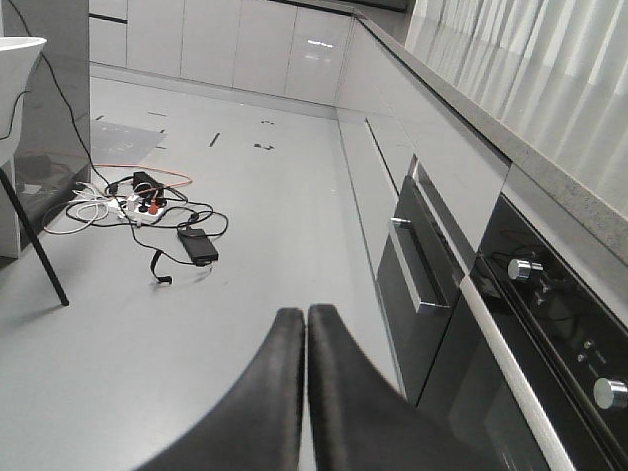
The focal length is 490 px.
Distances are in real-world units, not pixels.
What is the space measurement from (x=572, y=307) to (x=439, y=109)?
0.759 m

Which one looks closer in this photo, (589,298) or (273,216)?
(589,298)

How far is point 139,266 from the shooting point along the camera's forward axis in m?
1.717

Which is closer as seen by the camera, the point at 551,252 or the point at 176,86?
the point at 551,252

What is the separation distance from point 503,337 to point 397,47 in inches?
52.79

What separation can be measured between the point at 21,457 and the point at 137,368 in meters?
0.329

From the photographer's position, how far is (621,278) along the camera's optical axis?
1.846 feet

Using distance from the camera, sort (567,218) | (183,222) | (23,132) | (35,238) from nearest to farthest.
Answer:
(567,218) → (35,238) → (23,132) → (183,222)

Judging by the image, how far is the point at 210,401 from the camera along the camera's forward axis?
1276mm

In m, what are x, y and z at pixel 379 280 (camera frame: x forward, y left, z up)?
(1.707, -0.224, -0.154)

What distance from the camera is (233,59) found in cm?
366.8

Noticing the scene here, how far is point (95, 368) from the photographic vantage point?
4.266 feet

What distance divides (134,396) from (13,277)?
64.0 cm

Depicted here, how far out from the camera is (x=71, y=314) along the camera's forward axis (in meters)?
1.457

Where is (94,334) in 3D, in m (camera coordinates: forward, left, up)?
(1.404, 0.619, -0.279)

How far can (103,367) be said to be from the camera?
1308mm

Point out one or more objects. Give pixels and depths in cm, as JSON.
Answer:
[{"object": "bar handle", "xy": [407, 266], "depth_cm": 126.7}]

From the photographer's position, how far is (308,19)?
3.527 meters
